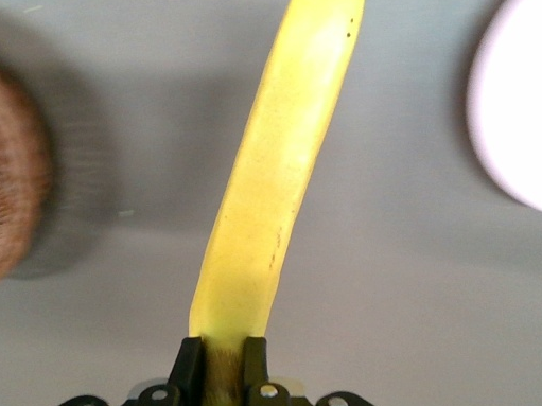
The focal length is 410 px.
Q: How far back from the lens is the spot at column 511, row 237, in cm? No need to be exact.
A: 35 cm
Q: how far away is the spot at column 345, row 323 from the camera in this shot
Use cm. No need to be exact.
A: 39 cm
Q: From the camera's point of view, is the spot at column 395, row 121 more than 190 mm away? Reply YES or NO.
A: YES
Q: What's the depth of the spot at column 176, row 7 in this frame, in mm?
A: 304 mm
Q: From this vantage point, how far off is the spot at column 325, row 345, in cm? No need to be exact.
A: 40 cm
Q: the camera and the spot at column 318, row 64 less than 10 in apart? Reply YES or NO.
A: YES
